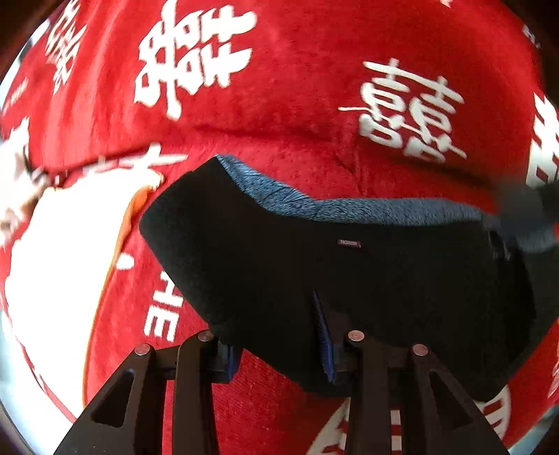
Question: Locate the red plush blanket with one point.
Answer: (x=297, y=87)

